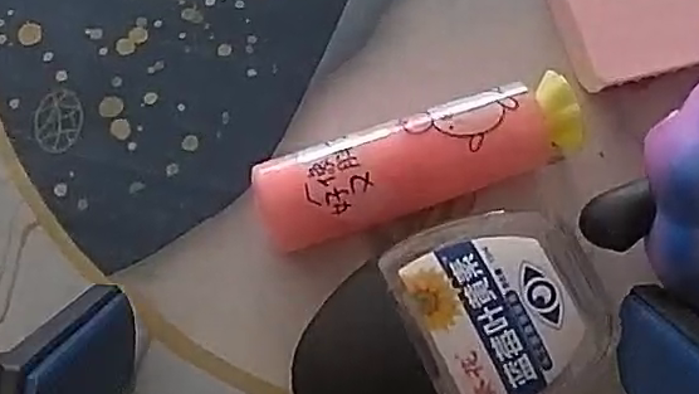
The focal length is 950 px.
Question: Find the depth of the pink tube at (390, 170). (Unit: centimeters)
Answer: The pink tube at (390, 170) sits about 16 centimeters away.

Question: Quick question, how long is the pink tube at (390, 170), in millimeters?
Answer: About 60 millimeters.

